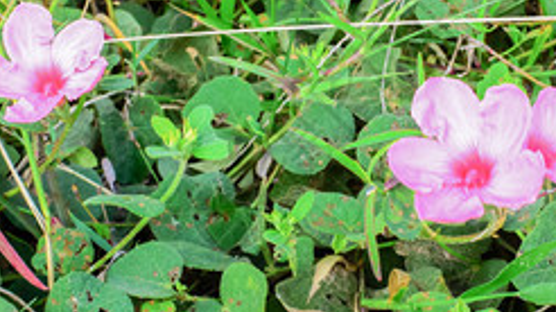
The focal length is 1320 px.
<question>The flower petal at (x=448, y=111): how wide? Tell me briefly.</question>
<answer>Maybe 22 millimeters.</answer>
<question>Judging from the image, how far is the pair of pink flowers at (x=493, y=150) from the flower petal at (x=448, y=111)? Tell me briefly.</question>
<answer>Roughly 21 millimeters in a straight line.</answer>
